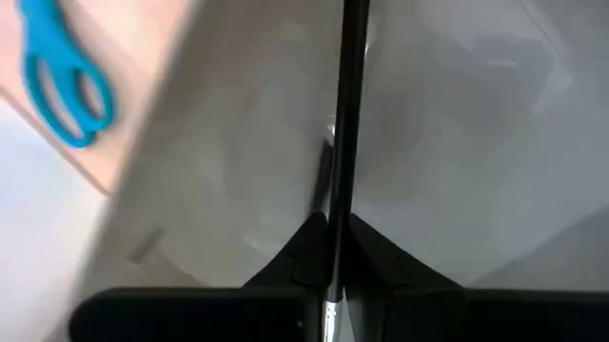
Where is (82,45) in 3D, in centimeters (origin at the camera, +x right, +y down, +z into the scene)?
(-11.2, -6.4, 15.3)

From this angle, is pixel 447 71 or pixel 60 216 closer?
pixel 447 71

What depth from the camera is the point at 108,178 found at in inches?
7.34

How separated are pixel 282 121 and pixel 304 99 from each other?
0.015m

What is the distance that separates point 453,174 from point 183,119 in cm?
12.5

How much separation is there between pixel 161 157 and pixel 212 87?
0.054 metres

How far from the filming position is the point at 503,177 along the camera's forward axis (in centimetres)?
11.2

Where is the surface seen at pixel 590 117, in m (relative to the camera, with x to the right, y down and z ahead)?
(0.090, -0.017, 0.097)

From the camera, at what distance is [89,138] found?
17.1 cm

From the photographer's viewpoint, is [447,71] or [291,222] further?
[291,222]

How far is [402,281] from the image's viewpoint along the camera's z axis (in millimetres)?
60

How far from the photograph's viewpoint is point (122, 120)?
0.541 feet

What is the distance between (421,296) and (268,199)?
0.111 m

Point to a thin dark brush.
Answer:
(344,105)

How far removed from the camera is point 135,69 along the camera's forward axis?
0.149 metres

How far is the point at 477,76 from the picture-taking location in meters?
0.103

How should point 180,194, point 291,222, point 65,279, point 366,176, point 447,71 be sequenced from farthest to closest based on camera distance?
point 65,279
point 180,194
point 291,222
point 366,176
point 447,71

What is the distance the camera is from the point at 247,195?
0.155 meters
